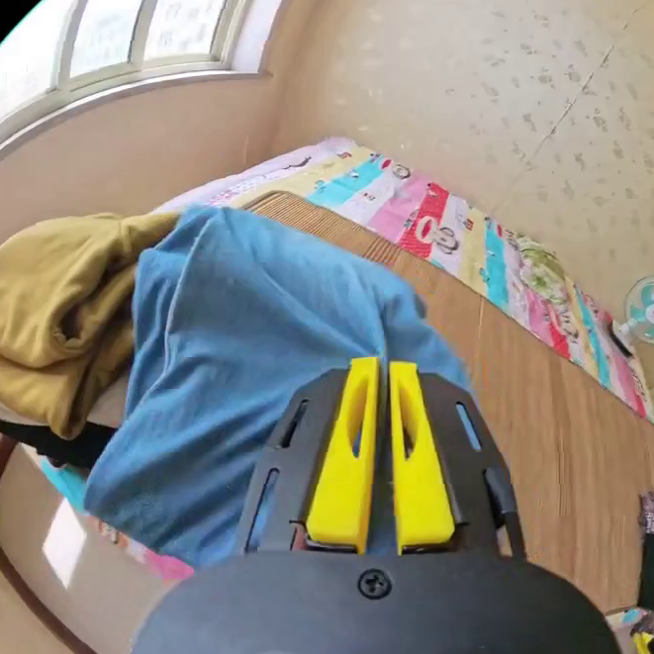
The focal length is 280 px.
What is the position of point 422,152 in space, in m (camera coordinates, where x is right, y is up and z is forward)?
(0.416, 0.858, 1.178)

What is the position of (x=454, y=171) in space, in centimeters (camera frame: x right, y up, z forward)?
(56.8, 76.9, 115.7)

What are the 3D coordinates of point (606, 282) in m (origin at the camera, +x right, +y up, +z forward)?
(1.447, 0.306, 1.003)

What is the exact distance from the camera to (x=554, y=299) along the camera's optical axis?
0.910 metres

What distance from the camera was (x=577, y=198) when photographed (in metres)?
0.893

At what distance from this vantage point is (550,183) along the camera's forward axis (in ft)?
3.071

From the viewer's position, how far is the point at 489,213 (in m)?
1.187

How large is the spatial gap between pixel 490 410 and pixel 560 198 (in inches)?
45.81

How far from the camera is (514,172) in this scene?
3.300 feet

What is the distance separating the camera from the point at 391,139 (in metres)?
1.208

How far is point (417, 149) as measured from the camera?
3.876 feet

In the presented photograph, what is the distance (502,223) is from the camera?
1.178 metres

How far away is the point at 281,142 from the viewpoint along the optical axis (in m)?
1.472

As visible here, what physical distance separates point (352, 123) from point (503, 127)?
0.717 m
